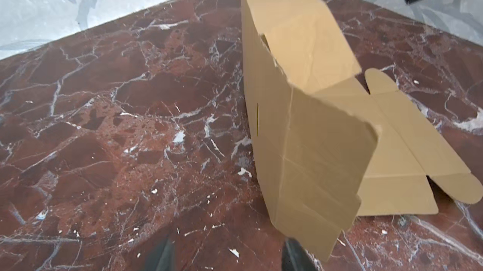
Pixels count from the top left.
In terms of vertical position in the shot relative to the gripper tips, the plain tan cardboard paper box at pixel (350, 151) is further up.
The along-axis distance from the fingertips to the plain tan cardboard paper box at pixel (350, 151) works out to 4.6 centimeters.
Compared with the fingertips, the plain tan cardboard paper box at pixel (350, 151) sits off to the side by 6.3 centimeters right.
